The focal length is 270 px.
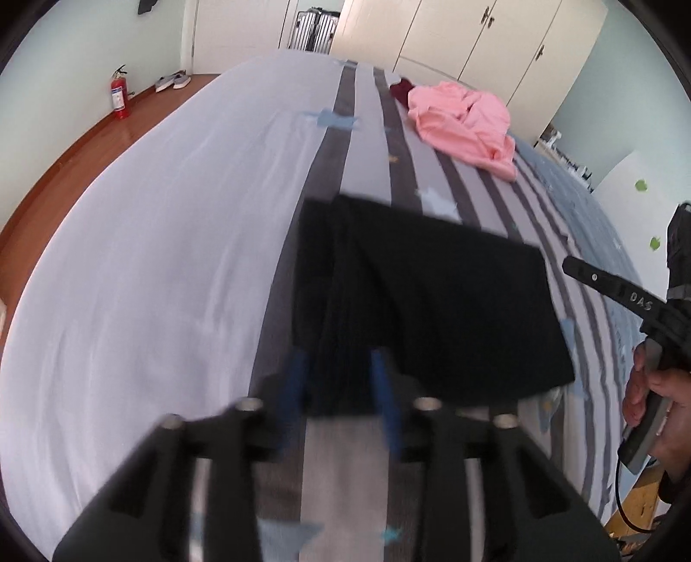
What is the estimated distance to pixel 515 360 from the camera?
0.676 feet

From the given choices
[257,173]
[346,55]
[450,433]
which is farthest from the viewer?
[346,55]

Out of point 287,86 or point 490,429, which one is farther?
point 287,86

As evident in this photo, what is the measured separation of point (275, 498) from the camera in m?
0.125

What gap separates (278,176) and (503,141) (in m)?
0.508

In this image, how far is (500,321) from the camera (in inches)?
8.76

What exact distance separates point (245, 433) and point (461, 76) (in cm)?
188.1

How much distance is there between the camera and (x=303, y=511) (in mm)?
124

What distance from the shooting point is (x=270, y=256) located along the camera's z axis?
0.222 metres

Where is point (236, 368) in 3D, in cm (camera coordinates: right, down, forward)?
(-7.0, 5.7, 16.7)

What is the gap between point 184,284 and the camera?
18.7 cm

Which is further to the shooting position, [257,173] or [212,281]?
[257,173]

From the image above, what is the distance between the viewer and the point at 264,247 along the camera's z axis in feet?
0.742

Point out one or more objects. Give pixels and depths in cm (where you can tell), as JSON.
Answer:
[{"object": "fire extinguisher", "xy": [118, 93]}, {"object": "striped bedspread", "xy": [172, 225], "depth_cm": 21.3}, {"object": "folded black garment", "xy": [432, 298], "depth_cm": 21.2}, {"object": "bed", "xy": [367, 155], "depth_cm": 35.5}]

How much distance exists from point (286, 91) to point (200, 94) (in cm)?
18.2

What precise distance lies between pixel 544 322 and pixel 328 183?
32.3 cm

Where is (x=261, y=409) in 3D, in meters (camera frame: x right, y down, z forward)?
(-0.023, 0.038, 0.072)

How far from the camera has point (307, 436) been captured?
154mm
